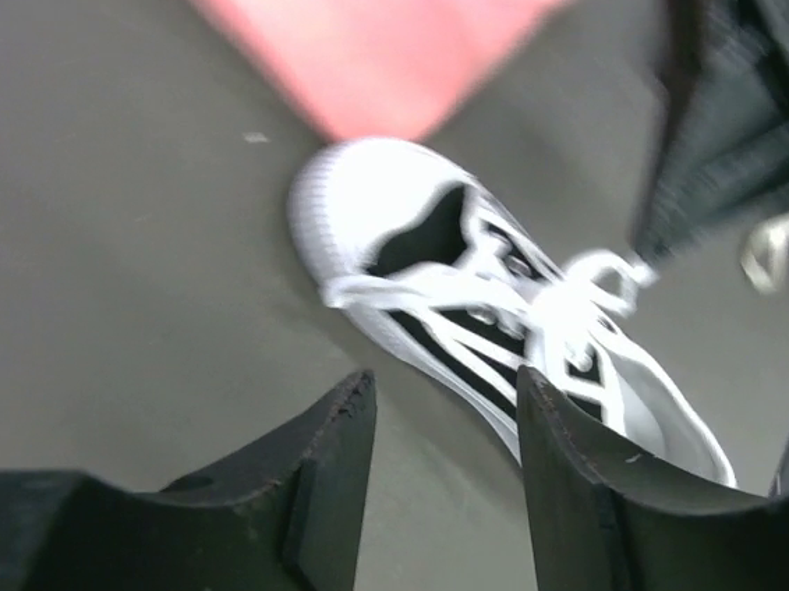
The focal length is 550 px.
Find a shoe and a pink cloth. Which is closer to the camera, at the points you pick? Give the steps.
Shoe: pixel (407, 247), depth ≈ 24.4 cm
Pink cloth: pixel (375, 53), depth ≈ 28.1 cm
Compare the depths: 24.4 < 28.1
Closer: shoe
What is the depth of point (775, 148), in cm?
20.5
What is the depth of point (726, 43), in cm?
18.0
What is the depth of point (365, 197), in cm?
23.9
